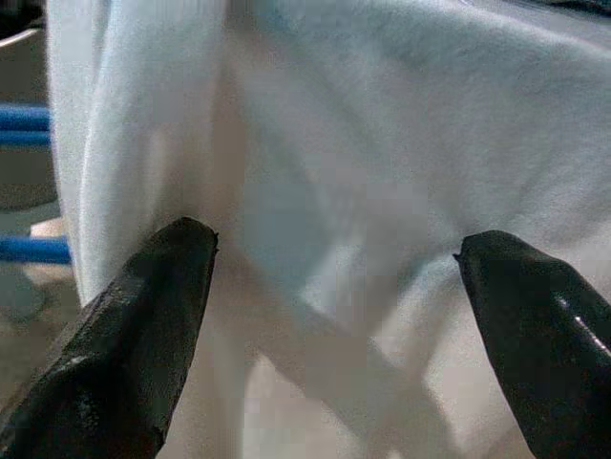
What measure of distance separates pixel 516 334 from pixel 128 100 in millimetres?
87

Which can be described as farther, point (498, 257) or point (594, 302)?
point (498, 257)

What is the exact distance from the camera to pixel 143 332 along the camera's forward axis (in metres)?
0.063

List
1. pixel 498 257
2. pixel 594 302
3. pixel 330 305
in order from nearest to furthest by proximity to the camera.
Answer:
pixel 594 302 → pixel 498 257 → pixel 330 305

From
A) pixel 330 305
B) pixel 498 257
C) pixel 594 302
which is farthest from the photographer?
pixel 330 305

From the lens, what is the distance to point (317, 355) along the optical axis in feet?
0.391

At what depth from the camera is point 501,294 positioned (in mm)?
83

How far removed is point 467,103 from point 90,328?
86 mm

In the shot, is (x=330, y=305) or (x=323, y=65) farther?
(x=330, y=305)

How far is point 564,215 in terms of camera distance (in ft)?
0.311

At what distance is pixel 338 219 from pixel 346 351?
0.044m

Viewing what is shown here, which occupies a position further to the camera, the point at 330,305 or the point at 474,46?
the point at 330,305

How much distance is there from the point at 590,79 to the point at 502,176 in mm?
27

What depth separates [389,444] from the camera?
131 millimetres

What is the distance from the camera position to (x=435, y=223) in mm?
101

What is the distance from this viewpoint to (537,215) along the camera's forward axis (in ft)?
0.317

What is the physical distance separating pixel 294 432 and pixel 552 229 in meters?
0.101

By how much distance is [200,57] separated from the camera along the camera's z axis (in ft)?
0.242

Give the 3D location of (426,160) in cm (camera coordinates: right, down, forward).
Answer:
(2.9, -1.6, 9.2)

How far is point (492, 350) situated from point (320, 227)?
49 mm

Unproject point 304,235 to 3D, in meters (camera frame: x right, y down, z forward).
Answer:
(0.000, 0.003, 0.103)

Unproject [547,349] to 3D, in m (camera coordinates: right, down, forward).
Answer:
(0.043, 0.022, 0.068)

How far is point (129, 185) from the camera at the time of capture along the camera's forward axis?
78 millimetres
